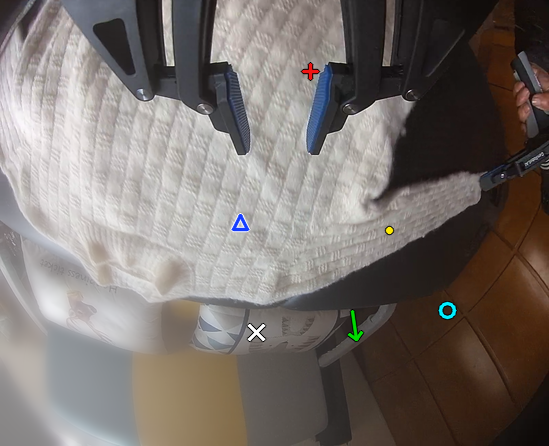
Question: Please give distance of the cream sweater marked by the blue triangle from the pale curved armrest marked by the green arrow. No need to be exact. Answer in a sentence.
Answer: The segment joining the cream sweater marked by the blue triangle and the pale curved armrest marked by the green arrow has a length of 29 in.

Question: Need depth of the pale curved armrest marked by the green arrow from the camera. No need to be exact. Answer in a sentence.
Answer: Relative to the camera, the pale curved armrest marked by the green arrow sits at a depth of 25 in.

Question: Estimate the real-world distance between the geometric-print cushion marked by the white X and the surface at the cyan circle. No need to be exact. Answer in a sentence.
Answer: The 3D distance between the geometric-print cushion marked by the white X and the surface at the cyan circle comes to 38 in.

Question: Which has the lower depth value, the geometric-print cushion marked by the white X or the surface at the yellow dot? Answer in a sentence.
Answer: Of the geometric-print cushion marked by the white X and the surface at the yellow dot, the one in front from the camera's view is the surface at the yellow dot.

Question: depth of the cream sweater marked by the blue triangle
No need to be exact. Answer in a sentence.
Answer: The distance between the lens and the cream sweater marked by the blue triangle is 8 in.

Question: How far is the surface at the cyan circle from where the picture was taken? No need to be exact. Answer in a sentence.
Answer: Seen from the camera, the surface at the cyan circle lies at a depth of 28 in.

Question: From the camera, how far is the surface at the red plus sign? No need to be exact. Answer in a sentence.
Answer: The camera is separated from the surface at the red plus sign by 5 in.

